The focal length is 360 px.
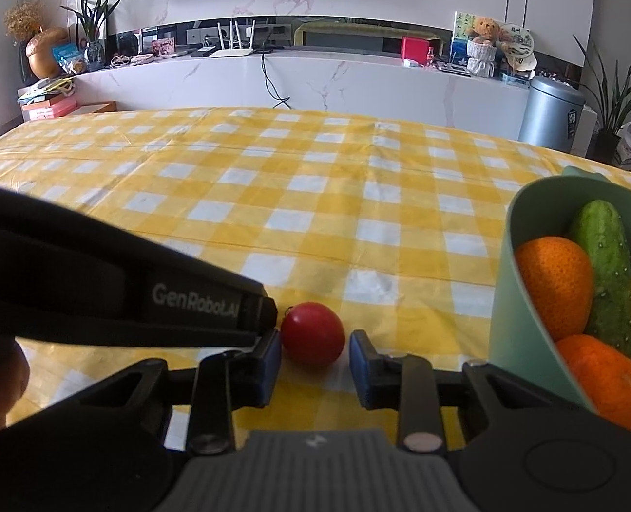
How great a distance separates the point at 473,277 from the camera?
8.53 inches

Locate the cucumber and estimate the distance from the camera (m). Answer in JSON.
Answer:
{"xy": [607, 265], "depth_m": 0.126}

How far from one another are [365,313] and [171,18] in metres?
2.12

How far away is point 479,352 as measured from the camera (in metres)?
0.17

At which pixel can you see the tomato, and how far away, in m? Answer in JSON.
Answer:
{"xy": [312, 334], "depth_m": 0.156}

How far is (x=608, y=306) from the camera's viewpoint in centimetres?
11.6

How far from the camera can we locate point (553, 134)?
3.902ft

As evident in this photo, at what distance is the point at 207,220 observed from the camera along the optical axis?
25.9 cm

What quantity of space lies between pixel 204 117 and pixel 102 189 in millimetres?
202

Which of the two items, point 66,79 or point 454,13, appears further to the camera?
point 66,79

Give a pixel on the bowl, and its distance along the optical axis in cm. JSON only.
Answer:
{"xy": [507, 274], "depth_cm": 10.5}

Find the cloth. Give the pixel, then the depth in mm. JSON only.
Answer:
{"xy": [323, 176], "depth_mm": 314}

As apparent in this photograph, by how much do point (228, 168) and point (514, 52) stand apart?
172.3 centimetres

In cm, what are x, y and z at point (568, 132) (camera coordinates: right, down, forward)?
(102.7, -49.9, 116.1)

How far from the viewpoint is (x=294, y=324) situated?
15.9cm

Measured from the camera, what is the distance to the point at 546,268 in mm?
109

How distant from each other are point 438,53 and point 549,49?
0.61 metres

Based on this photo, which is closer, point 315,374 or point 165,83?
point 315,374

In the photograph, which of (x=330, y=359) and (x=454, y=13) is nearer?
(x=330, y=359)

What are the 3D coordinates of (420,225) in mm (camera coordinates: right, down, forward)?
(77, -22, 261)

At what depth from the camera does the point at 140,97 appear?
1661 millimetres
